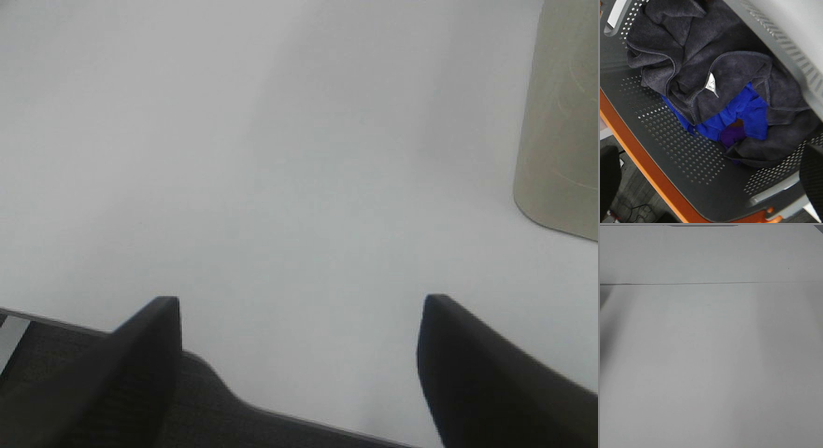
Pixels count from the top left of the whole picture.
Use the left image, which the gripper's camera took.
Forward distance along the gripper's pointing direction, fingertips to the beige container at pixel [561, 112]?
Around 191 mm.
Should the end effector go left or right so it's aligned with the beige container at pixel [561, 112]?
Right.
